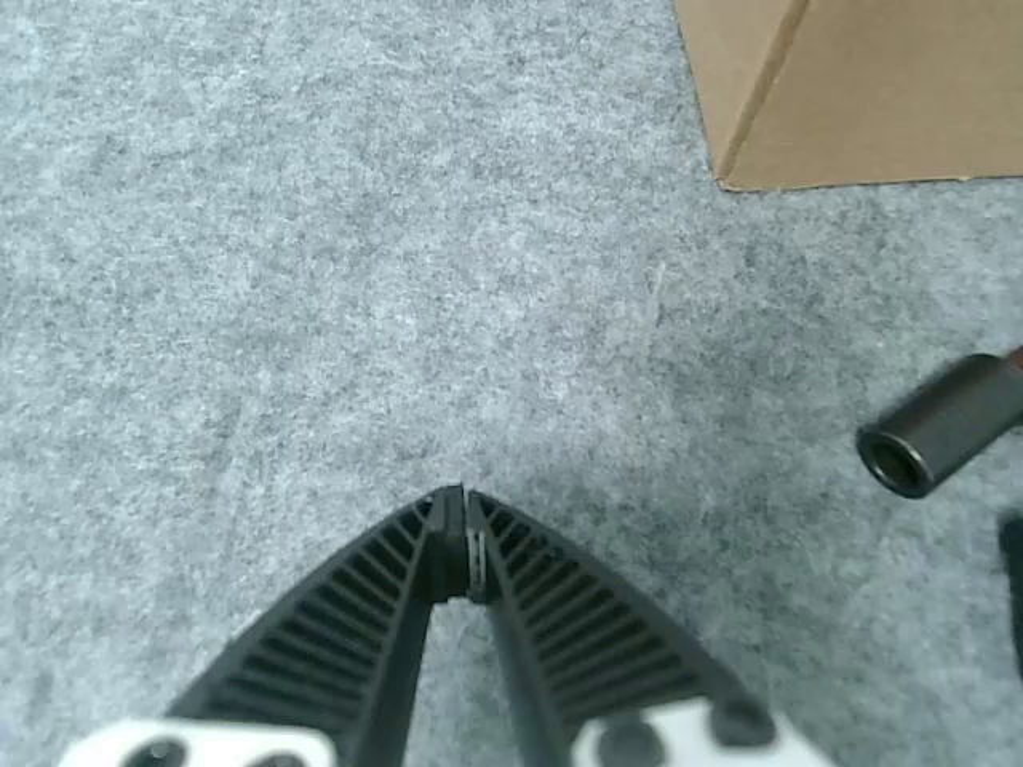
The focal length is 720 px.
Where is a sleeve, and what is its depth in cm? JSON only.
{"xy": [943, 424], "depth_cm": 15.4}
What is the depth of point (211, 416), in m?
0.168
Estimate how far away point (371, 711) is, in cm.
8.1
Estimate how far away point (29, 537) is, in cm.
15.7
